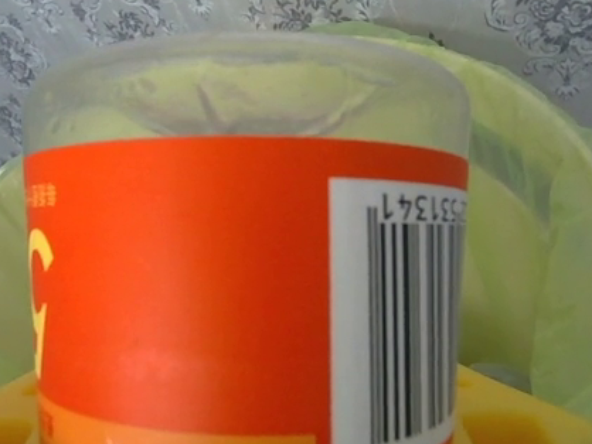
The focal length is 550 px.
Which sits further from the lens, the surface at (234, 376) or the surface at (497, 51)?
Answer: the surface at (497, 51)
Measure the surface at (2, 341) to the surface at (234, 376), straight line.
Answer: approximately 20.2 centimeters
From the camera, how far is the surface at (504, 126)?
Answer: approximately 19.9 centimeters
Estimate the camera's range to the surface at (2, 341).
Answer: approximately 21.4 centimeters
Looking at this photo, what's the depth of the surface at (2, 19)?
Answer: approximately 34.2 centimeters
